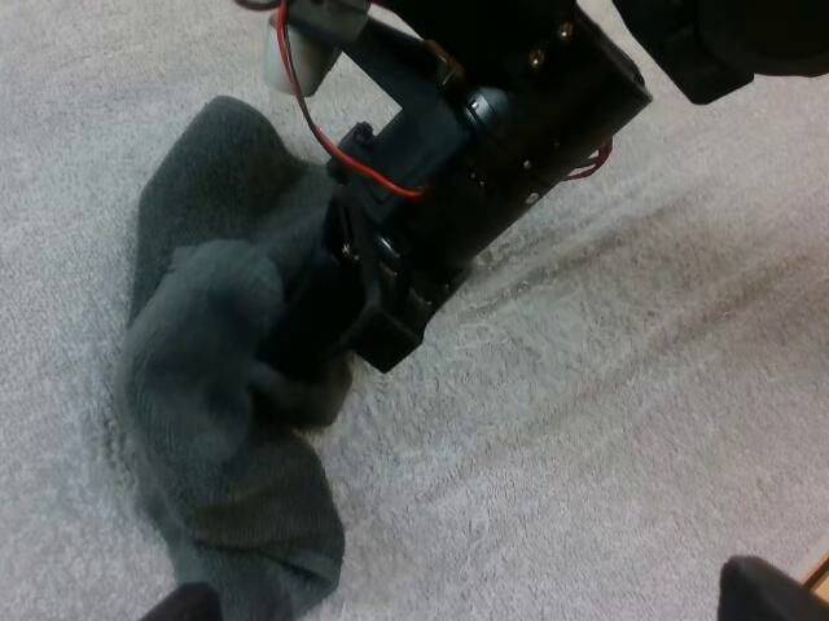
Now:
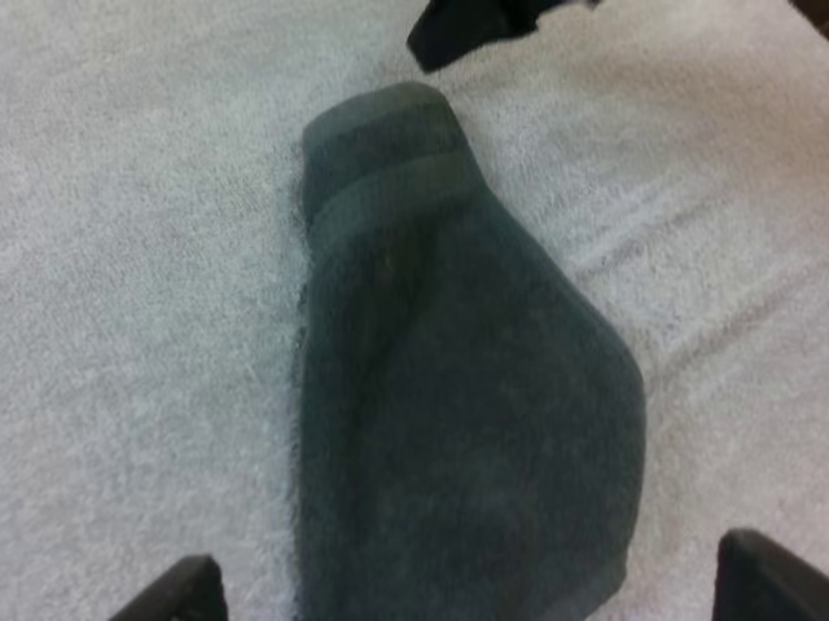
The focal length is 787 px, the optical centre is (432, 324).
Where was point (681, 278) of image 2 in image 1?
[664, 270]
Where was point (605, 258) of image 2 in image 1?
[589, 249]
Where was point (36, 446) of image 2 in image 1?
[34, 419]
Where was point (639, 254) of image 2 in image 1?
[622, 246]
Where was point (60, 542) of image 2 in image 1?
[54, 510]
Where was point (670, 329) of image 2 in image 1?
[652, 319]
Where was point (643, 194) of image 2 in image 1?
[626, 189]
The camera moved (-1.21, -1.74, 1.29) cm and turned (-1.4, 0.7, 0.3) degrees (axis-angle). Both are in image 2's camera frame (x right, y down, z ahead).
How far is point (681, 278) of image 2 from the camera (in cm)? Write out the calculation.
Same point in image 1: (664, 270)
Lens distortion: small
With the camera's turn undone = (664, 270) rotated by (1.4, -0.7, -0.3) degrees = (654, 250)
Shift in y = 250 - 278 = -28 px
Pixels from centre = 250 - 324 = -74 px
Depth = (focal length × move down - pixels from centre × move ahead) / shift = (787 × (-1.74) - (-74) × 1.29) / (-28) = (-1369.38 - (-95.46)) / (-28) = -1273.92 / (-28) = 45.5 cm
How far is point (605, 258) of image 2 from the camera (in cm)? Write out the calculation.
Same point in image 1: (589, 249)
Lens distortion: small
With the camera's turn undone = (589, 249) rotated by (1.4, -0.7, -0.3) degrees = (579, 229)
Shift in y = 229 - 258 = -29 px
Pixels from centre = 229 - 324 = -95 px
Depth = (focal length × move down - pixels from centre × move ahead) / shift = (787 × (-1.74) - (-95) × 1.29) / (-29) = (-1369.38 - (-122.55)) / (-29) = -1246.83 / (-29) = 43.0 cm
